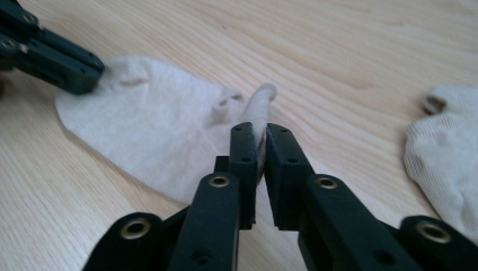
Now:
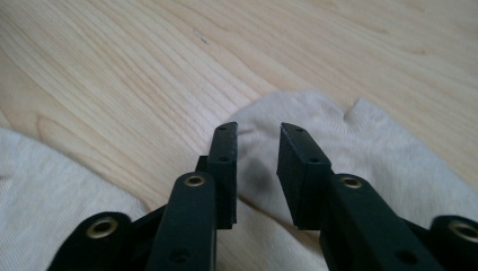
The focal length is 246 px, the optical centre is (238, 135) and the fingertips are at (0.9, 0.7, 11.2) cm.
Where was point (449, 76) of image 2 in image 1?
[422, 38]
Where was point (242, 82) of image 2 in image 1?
[254, 52]
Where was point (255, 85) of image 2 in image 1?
[264, 53]
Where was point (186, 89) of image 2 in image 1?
[213, 59]
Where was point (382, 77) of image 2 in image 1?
[366, 43]
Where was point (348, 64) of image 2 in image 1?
[338, 36]
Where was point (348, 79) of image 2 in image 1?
[338, 46]
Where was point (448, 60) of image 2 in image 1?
[422, 27]
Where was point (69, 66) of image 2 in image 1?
[130, 51]
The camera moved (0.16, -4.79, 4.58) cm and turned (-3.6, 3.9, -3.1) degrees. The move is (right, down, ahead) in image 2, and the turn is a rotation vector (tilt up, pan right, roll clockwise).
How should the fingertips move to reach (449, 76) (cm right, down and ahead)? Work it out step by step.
In image 1: (422, 38)
Lens distortion: small
Without the rotation = (422, 38) rotated by (3.6, -3.9, 3.1) degrees = (406, 34)
Disparity in x = 406 − 449 = -43 px
Pixels from centre = 406 − 238 = 168 px
Depth = (focal length × move right − pixels from centre × move ahead) ÷ disparity = (246 × 0.16 − 168 × 4.58) ÷ (-43) = (39.36 − 769.44) ÷ (-43) = -730.08 ÷ (-43) = 17.0 cm
Right of the camera = (x − centre x) × depth ÷ focal length = (449 − 238) × 17.0 ÷ 246 = 14.6 cm
Down from the camera = (y − centre y) × depth ÷ focal length = (76 − 135) × 17.0 ÷ 246 = -4.1 cm
Offset = (right, down, depth) − fingertips = (14.6, -4.1, 17.0) − (0.9, 0.7, 11.2) = (13.7, -4.8, 5.8) cm
Would closing now pinch that exact spot? no
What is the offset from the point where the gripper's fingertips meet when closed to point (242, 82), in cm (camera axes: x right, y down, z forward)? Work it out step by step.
In image 1: (254, 52)
Lens distortion: small
Without the rotation = (254, 52) rotated by (3.6, -3.9, 3.1) degrees = (242, 35)
Disparity in y = 35 − 82 = -47 px
Pixels from centre = 35 − 135 = -100 px
Depth = (focal length × move down − pixels from centre × move ahead) ÷ disparity = (246 × (-4.79) − (-100) × 4.58) ÷ (-47) = (-1178.34 − (-458)) ÷ (-47) = -720.34 ÷ (-47) = 15.3 cm
Right of the camera = (x − centre x) × depth ÷ focal length = (242 − 238) × 15.3 ÷ 246 = 0.2 cm
Down from the camera = (y − centre y) × depth ÷ focal length = (82 − 135) × 15.3 ÷ 246 = -3.3 cm
Offset = (right, down, depth) − fingertips = (0.2, -3.3, 15.3) − (0.9, 0.7, 11.2) = (-0.7, -4.0, 4.1) cm
Would closing now pinch that exact spot? no
